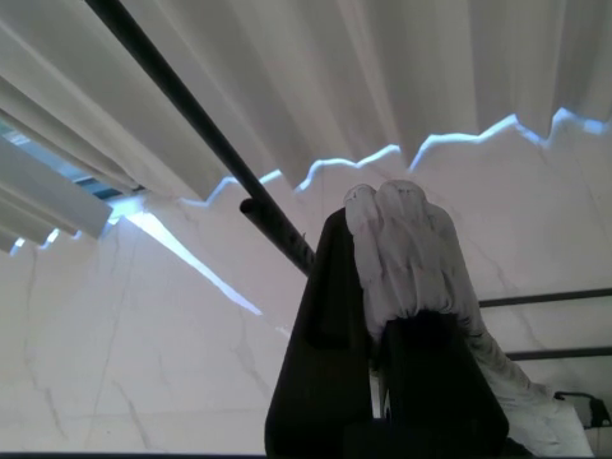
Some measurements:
farthest of the spot at pixel (26, 133) and the spot at pixel (84, 89): The spot at pixel (26, 133)
the spot at pixel (607, 153) observed depth: 1.18 meters
the spot at pixel (423, 36) vs the spot at pixel (66, 165) nearer: The spot at pixel (423, 36)
estimated depth of the spot at pixel (240, 341): 1.35 meters
sensor-to-spot at pixel (214, 182) distance: 1.66 meters
